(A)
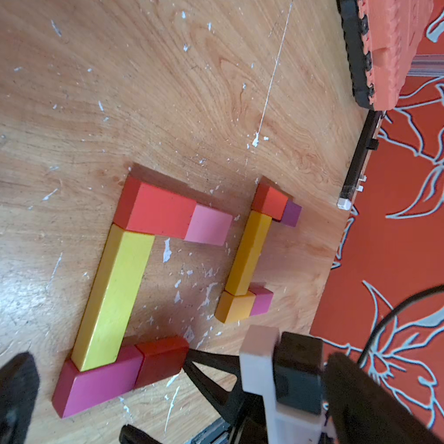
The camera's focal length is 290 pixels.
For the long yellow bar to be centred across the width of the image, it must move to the right.
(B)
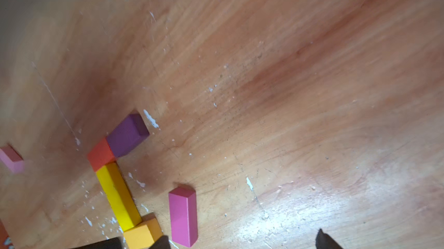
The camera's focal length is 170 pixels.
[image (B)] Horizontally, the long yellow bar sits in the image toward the left.
